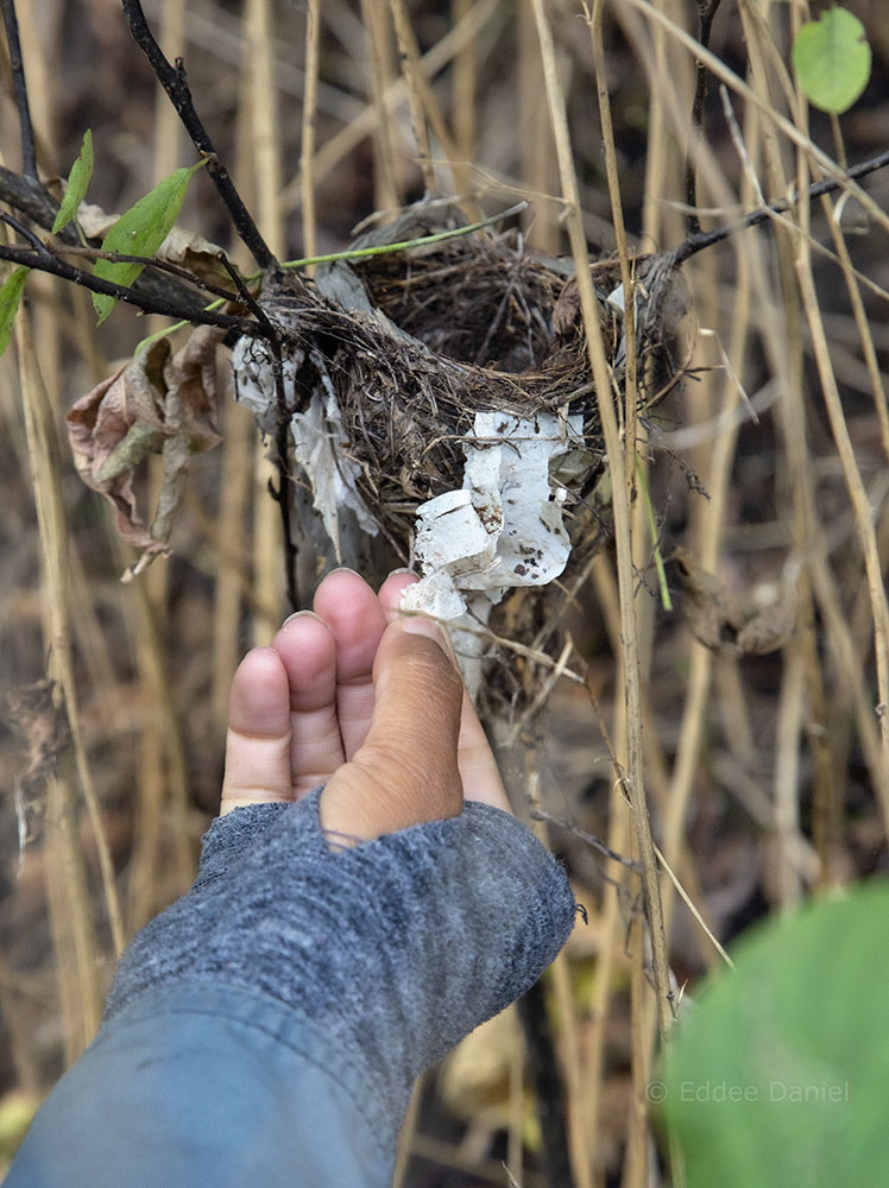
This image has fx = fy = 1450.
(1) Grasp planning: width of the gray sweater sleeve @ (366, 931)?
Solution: Roughly 10.5 centimetres
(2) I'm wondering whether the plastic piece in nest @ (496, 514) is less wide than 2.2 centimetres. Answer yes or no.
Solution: No
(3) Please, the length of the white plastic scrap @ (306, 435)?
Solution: Roughly 6.5 centimetres
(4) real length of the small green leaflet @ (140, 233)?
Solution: Roughly 4.4 centimetres
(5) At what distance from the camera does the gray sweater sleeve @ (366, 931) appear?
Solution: Roughly 34.6 centimetres
